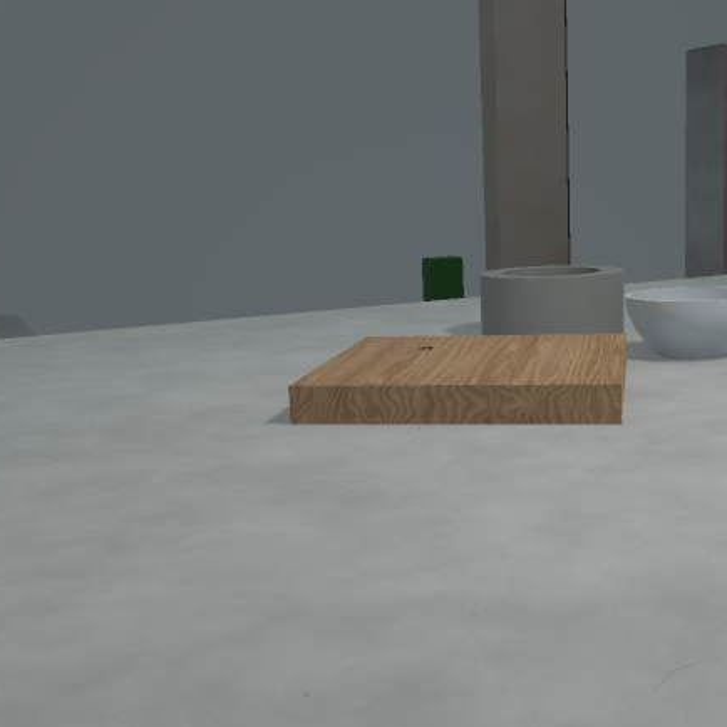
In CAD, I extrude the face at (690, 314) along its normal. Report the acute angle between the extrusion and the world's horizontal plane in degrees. 11
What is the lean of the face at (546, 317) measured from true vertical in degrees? 0
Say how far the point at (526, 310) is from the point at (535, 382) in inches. 10.6
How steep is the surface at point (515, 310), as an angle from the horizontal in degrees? 90
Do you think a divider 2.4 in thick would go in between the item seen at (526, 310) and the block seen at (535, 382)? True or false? True
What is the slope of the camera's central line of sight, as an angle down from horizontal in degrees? 9
